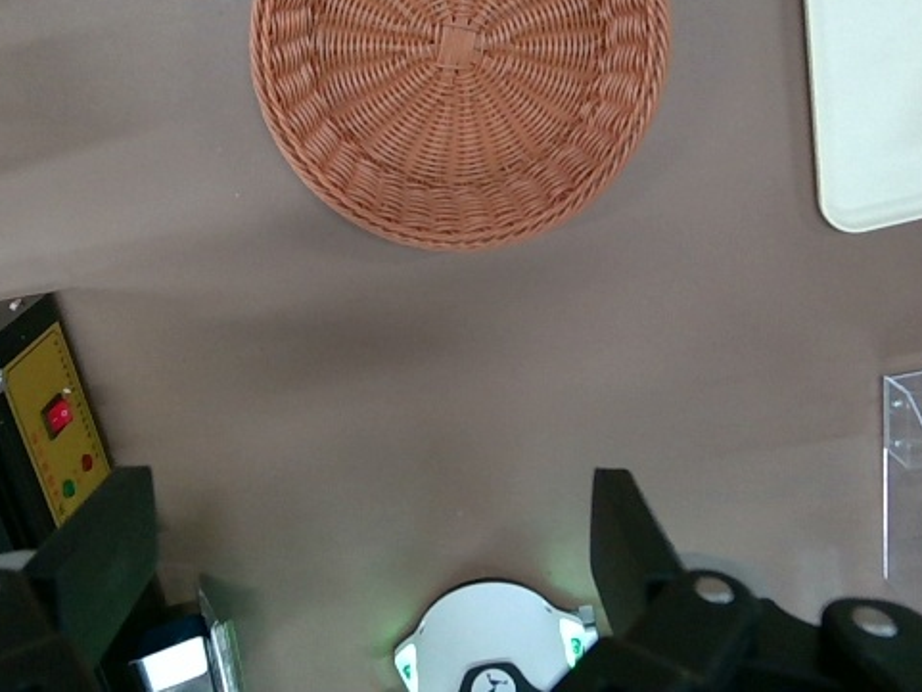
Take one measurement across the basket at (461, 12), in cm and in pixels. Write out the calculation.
True span ≈ 28.7 cm
Edges: (252, 32), (668, 32)
Apparent span = 668 - 252 = 416 px
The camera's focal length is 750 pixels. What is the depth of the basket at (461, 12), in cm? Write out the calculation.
Distance from the camera = focal length × true span / apparent span = 750 × 28.7 / 416 = 51.7 cm
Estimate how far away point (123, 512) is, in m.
0.134
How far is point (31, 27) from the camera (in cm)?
55.6
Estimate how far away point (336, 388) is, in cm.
65.1
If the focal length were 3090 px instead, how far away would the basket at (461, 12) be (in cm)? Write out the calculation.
Distance from the camera = focal length × true span / apparent span = 3090 × 28.7 / 416 = 213.2 cm
